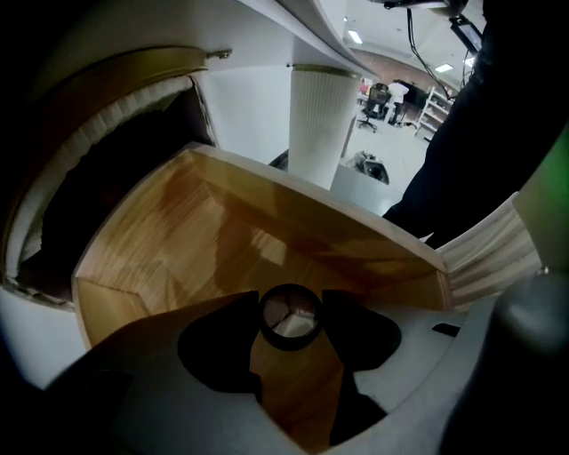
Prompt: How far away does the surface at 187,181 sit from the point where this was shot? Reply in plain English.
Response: Looks like 0.144 m.

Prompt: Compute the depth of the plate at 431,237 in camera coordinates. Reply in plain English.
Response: I'd need a view that shows the plate, and this one doesn't.

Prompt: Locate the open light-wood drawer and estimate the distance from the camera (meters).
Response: 170,241, 0.154 m

